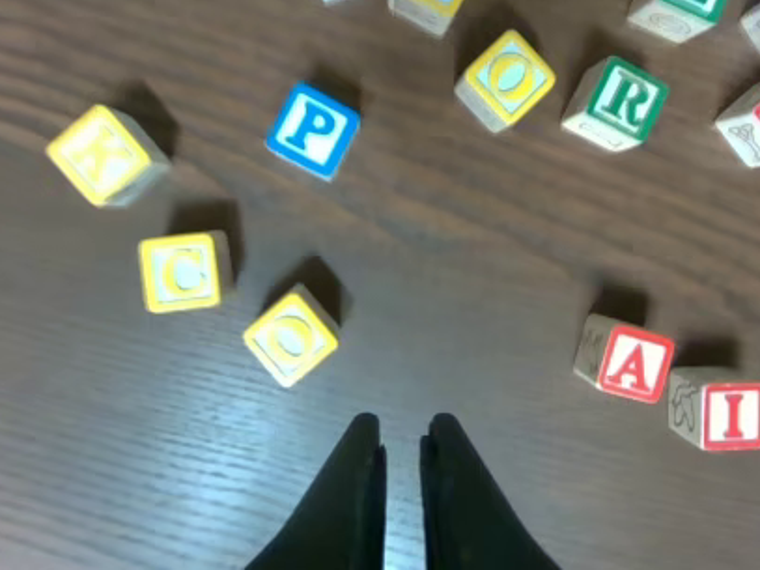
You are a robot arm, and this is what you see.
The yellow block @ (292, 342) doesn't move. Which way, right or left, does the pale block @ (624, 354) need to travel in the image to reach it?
Left.
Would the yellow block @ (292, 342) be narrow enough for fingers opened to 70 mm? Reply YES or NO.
YES.
